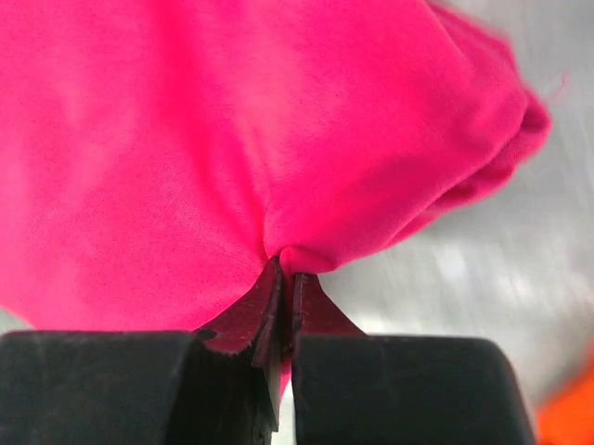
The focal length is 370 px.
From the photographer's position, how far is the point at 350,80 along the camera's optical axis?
13.1 centimetres

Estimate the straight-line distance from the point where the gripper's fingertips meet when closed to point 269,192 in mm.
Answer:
31

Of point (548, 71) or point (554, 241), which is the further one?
point (554, 241)

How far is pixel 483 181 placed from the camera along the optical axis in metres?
0.145

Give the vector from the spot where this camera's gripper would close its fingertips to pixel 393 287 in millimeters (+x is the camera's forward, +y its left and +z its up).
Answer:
(43, -53, -17)

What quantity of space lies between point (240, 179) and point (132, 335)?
4.82 inches

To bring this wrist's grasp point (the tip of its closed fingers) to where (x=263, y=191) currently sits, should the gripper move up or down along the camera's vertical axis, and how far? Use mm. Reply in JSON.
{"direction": "up", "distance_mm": 31}

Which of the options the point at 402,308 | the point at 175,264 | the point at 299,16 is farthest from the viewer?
the point at 402,308

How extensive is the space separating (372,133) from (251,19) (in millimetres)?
59

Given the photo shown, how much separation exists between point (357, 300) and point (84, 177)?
0.478ft

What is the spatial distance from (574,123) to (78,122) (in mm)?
203

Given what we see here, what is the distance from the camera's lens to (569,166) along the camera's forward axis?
0.154 m

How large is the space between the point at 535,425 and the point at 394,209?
21.3 centimetres

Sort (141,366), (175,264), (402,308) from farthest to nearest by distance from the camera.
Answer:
1. (402,308)
2. (175,264)
3. (141,366)

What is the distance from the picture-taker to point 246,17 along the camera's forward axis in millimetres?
128

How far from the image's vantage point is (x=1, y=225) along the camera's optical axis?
6.77 inches

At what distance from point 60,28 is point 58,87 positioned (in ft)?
0.074

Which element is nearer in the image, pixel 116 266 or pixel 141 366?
pixel 141 366

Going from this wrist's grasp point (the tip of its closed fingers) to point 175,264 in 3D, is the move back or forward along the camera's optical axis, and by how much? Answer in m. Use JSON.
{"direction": "forward", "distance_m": 0.022}

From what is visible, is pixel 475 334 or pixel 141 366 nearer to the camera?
pixel 141 366

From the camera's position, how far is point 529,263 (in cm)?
18.1

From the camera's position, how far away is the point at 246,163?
150 millimetres

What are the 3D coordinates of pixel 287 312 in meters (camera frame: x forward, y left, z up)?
(0.088, 0.004, -0.022)

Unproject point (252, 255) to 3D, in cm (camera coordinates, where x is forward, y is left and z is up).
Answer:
(16.1, 2.3, -1.5)

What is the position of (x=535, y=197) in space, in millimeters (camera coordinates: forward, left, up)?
(162, -104, 11)

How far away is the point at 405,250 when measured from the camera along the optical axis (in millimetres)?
180

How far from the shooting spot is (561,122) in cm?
14.5
